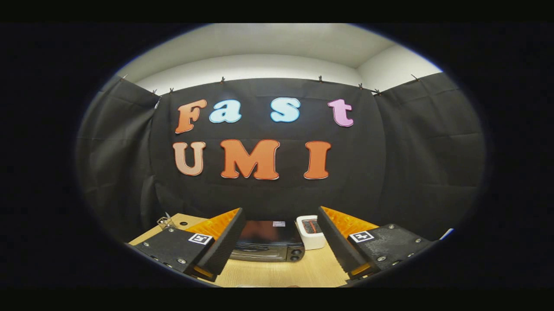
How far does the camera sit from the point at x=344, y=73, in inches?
67.5 in
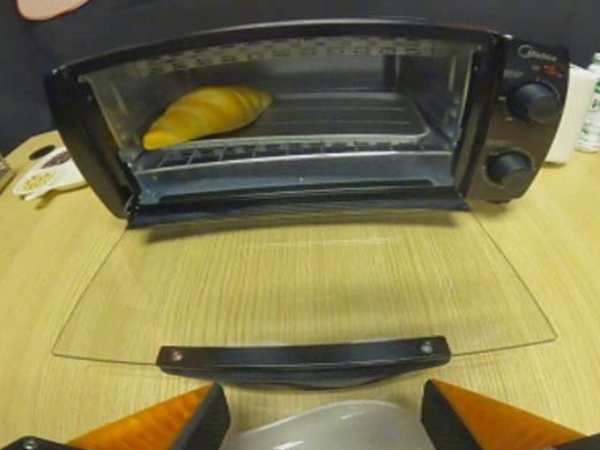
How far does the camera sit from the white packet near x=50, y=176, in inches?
18.9 in
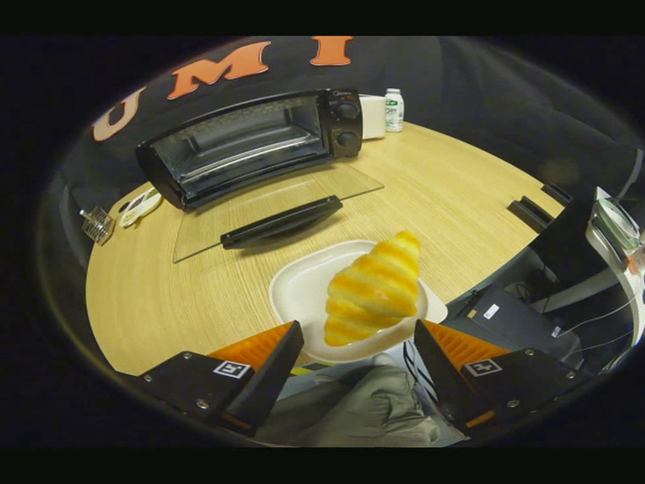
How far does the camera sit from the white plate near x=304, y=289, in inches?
9.0 in
